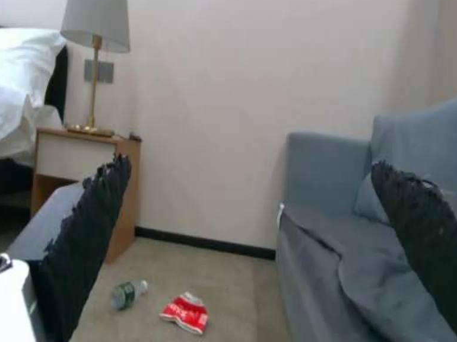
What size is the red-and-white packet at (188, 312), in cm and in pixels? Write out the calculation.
Real size ≈ 15.0 cm
Edge pixels: (169, 303), (207, 321)
Size in pixels = √((207 − 169)² + (321 − 303)²) = 42 px
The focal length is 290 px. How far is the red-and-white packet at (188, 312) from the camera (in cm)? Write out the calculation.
Distance from the camera = focal length × real size ÷ size in pixels = 290 × 15.0 ÷ 42 = 103.6 cm
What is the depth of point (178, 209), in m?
1.724
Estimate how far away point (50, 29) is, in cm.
163.9
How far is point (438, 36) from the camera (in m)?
1.562
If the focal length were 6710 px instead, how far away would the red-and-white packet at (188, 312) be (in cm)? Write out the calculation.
Distance from the camera = focal length × real size ÷ size in pixels = 6710 × 15.0 ÷ 42 = 2396.4 cm
